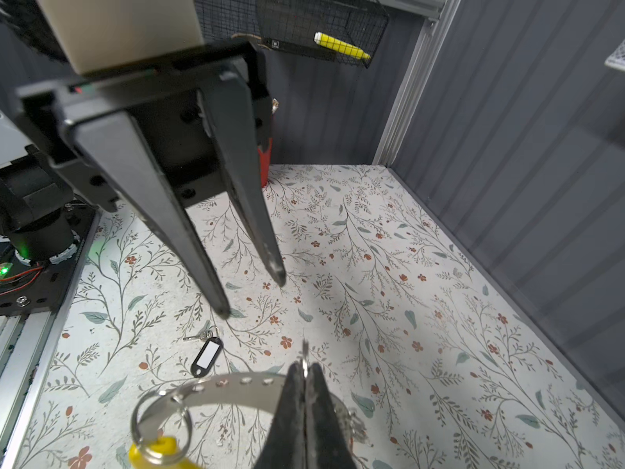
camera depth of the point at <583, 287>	444mm
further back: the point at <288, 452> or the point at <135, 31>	the point at <135, 31>
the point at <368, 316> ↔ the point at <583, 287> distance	358mm
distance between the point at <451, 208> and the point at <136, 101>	704mm
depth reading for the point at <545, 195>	481mm
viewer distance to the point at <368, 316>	427mm
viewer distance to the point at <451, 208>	666mm
